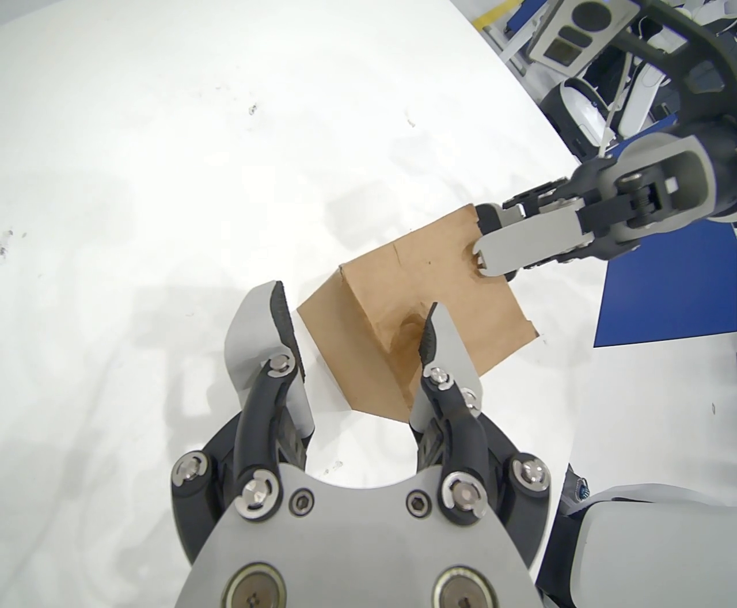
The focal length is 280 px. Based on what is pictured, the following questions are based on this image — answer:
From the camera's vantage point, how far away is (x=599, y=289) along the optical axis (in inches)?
15.54

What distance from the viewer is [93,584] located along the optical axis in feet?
0.360

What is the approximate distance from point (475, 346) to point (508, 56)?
2.365 metres

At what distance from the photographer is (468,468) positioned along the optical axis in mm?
63

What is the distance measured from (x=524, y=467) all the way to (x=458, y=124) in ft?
1.215

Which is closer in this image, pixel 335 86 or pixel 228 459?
pixel 228 459

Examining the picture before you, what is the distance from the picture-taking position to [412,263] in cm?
13.2

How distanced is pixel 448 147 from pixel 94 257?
0.331 m

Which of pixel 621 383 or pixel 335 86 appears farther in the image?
pixel 621 383

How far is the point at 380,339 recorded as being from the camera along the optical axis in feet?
0.398

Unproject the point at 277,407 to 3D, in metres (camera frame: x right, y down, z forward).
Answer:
(-0.023, 0.027, 0.077)

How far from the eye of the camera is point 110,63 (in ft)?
0.532

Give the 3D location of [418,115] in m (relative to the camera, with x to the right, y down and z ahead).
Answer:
(0.064, -0.211, 0.289)

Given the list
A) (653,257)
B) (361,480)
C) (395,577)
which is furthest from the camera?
(653,257)

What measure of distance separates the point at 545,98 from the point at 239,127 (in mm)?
2690

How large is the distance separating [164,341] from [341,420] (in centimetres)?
11.6

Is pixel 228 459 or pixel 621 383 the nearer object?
pixel 228 459

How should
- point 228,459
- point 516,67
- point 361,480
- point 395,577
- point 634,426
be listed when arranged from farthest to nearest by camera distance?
1. point 516,67
2. point 634,426
3. point 361,480
4. point 228,459
5. point 395,577

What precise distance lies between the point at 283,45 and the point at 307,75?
3.3 centimetres

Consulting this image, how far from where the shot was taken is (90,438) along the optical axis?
12.4cm

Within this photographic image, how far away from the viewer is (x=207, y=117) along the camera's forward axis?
186 millimetres

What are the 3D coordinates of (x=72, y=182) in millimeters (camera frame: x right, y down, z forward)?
(-161, -72, 142)

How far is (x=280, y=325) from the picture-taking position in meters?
0.097
